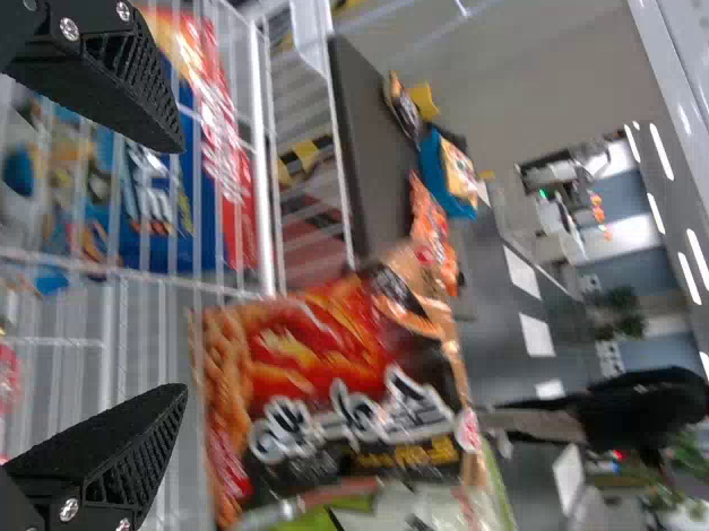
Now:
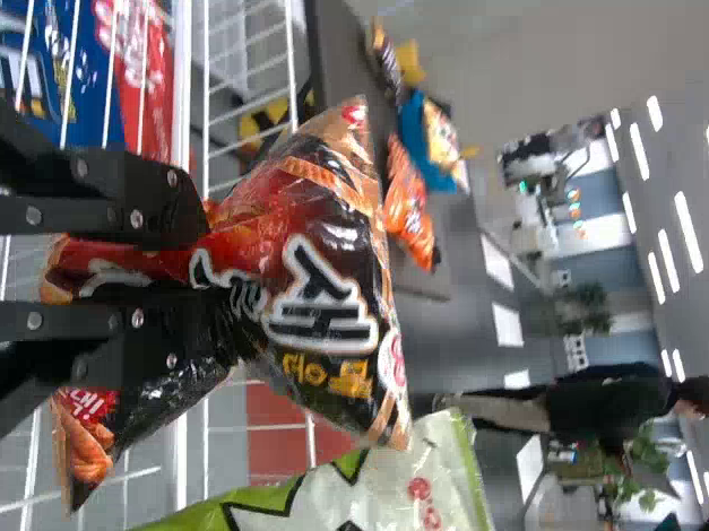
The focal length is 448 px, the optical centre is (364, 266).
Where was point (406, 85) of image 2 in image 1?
[422, 120]
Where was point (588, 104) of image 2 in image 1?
[599, 124]
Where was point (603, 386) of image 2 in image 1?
[637, 395]
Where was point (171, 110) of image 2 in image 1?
[255, 215]
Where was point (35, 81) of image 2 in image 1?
[166, 210]
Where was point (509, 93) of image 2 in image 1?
[521, 119]
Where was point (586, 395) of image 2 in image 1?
[620, 404]
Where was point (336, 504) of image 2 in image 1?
[405, 506]
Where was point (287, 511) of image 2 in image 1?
[371, 510]
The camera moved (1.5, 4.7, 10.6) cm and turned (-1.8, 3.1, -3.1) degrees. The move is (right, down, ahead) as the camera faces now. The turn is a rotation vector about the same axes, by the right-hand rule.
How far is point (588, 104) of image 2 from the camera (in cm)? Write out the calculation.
In image 1: (599, 124)
Lens distortion: small
Without the rotation = (599, 124) rotated by (1.8, -3.1, 3.1) degrees = (579, 125)
Shift in y = 125 − 104 = 21 px
Pixels from centre = 125 − 266 = -141 px
Depth = (focal length × move down − pixels from centre × move ahead) / shift = (448 × 4.7 − (-141) × 10.6) / 21 = (2105.6 − (-1494.6)) / 21 = 3600.2 / 21 = 171.4 cm
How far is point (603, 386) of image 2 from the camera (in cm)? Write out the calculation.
In image 1: (637, 395)
Lens distortion: small
Without the rotation = (637, 395) rotated by (1.8, -3.1, 3.1) degrees = (596, 390)
Shift in x = 596 − 603 = -7 px, too small to triangulate
Depth ≈ 268.9 cm
